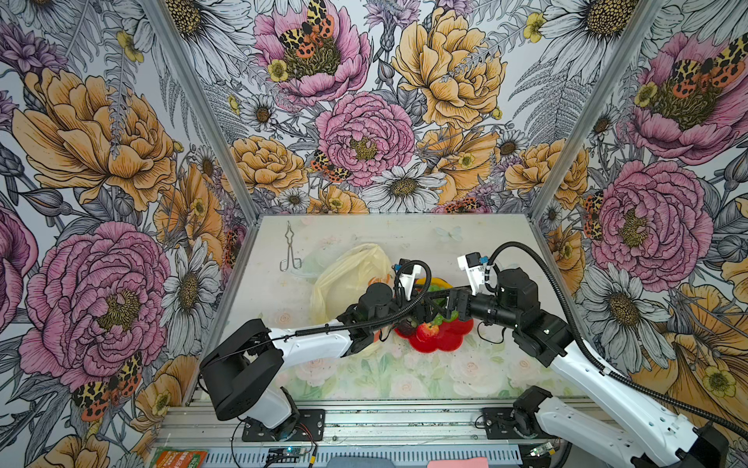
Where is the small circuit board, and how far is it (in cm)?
(279, 454), 73.6 cm
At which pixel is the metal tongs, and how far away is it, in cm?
(289, 234), 117.9 cm
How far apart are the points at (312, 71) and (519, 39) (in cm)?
57.9
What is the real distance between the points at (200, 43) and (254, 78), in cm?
14.6
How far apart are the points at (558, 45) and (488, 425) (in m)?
1.024
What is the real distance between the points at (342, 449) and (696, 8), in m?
1.271
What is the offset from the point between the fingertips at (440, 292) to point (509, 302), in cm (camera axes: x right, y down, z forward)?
9.3, -1.3, -19.0
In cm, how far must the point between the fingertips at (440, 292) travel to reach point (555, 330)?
27.8
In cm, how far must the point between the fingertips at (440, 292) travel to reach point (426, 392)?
29.0
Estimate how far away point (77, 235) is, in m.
0.550
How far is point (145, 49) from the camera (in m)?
0.707
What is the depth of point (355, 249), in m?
1.039
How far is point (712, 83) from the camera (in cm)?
60.6
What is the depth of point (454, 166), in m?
1.101
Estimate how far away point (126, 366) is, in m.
0.655
